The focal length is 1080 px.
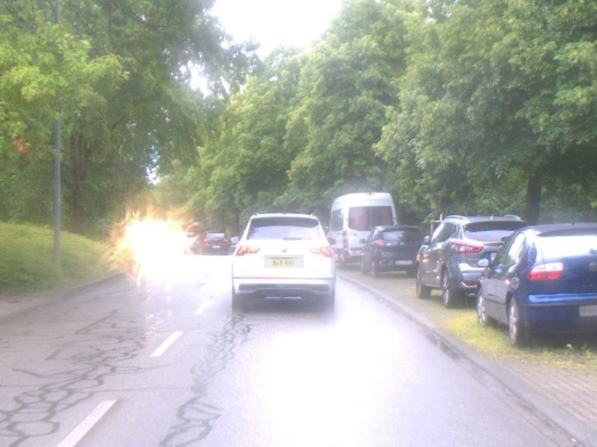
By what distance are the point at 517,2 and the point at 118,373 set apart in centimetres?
1800

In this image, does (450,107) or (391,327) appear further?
(450,107)

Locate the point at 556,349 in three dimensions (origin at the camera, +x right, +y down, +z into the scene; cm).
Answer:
(296, 138, 1237)

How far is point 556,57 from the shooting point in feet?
81.3

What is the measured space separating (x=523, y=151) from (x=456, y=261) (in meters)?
8.88

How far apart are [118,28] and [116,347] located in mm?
14387

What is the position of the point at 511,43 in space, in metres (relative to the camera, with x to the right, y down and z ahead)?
(5.10, -4.12, 25.73)

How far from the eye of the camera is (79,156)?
4182 cm

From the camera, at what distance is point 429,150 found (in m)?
27.8

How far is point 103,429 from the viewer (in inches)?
308

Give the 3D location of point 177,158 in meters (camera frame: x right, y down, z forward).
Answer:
(-5.04, -2.57, 44.99)

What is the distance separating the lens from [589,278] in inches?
483

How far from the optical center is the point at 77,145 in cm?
4322

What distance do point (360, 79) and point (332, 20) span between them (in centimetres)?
571

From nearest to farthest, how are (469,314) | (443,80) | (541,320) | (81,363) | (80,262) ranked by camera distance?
(81,363) → (541,320) → (469,314) → (80,262) → (443,80)

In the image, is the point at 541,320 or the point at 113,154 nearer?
the point at 541,320

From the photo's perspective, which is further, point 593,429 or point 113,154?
point 113,154

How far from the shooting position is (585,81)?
24622 millimetres

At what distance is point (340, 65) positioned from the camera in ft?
197

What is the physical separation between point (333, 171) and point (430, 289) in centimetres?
4083

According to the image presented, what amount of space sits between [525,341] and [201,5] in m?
12.5

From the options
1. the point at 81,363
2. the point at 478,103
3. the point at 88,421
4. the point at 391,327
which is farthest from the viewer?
the point at 478,103

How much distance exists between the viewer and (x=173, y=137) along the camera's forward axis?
136ft
